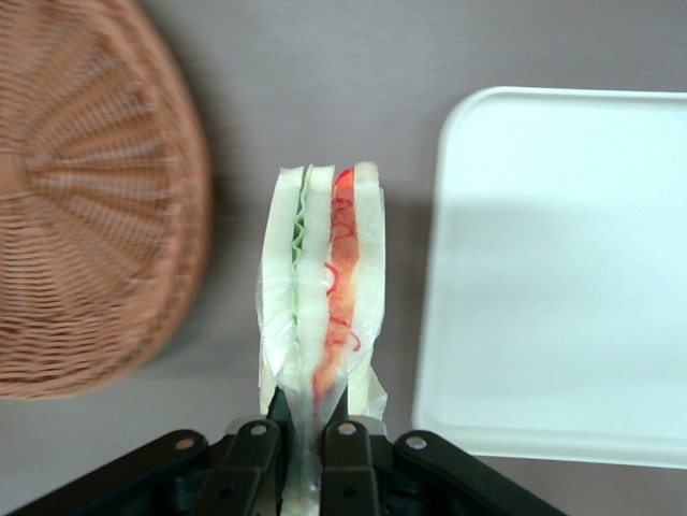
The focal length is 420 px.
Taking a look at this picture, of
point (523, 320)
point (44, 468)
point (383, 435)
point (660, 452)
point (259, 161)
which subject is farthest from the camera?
point (44, 468)

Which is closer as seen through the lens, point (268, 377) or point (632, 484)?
point (268, 377)

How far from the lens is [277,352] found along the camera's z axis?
13.5 cm

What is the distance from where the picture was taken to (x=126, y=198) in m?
0.272

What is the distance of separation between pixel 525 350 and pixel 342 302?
218 millimetres

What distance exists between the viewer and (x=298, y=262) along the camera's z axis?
0.147 meters

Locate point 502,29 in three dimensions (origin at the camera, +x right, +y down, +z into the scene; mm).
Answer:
(92, -138, 244)

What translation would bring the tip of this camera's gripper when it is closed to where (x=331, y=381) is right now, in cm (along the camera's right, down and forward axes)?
(0.7, -1.5, -3.1)

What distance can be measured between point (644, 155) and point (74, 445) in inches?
19.20

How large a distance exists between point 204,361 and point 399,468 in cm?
25.2

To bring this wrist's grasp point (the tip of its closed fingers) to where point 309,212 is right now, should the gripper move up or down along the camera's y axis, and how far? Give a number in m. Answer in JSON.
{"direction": "up", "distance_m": 0.072}

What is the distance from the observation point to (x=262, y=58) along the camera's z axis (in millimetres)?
255

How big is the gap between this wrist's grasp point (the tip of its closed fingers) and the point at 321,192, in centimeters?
8.2

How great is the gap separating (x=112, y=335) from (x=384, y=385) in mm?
199

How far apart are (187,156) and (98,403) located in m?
0.244

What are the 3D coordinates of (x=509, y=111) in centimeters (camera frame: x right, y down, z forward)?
(10.0, -9.4, 25.5)

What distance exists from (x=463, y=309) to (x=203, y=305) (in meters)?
0.190

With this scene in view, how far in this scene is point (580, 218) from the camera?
0.274 m

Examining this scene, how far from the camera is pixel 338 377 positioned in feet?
0.436

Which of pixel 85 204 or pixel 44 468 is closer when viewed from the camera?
pixel 85 204

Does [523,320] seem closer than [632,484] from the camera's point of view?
Yes

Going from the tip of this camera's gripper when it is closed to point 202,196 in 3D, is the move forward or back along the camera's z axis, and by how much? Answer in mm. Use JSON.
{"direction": "forward", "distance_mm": 62}

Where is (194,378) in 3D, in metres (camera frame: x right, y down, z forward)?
(-0.120, 0.091, 0.329)

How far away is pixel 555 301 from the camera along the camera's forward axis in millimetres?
293

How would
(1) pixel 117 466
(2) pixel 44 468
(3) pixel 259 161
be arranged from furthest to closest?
(2) pixel 44 468 > (3) pixel 259 161 > (1) pixel 117 466

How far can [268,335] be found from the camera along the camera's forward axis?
0.450 feet

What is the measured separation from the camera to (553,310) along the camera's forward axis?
0.967 ft
